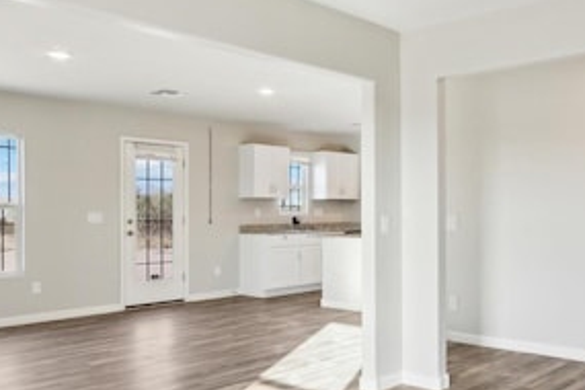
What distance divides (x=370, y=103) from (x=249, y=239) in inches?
214

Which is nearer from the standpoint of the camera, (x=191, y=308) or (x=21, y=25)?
(x=21, y=25)

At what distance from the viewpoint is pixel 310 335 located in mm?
6378

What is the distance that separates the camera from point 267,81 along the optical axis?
21.3 ft

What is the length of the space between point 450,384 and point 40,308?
524 cm

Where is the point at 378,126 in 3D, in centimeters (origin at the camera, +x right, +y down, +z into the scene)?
(62, -48, 444)

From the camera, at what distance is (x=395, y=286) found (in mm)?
4508

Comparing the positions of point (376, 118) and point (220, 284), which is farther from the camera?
point (220, 284)

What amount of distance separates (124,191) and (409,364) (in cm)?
514

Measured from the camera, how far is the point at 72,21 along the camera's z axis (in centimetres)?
457

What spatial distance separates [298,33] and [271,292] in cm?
594

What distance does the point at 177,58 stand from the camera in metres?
5.63

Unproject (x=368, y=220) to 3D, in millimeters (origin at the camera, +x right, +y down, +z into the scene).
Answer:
(544, 182, 4398)

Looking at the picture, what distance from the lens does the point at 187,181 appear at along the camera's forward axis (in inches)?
361

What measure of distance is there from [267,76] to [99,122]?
295 cm

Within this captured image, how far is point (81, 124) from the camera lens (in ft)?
26.8

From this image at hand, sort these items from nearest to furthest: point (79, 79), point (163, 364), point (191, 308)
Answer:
1. point (163, 364)
2. point (79, 79)
3. point (191, 308)

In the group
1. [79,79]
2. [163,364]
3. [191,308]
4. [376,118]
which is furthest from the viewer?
[191,308]

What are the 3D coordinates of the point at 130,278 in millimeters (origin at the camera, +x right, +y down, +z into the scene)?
(-2026, 1082, 8548)

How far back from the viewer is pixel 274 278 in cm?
932

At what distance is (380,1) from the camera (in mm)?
3932

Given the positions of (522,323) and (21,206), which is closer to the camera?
(522,323)

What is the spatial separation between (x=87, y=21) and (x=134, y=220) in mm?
4382
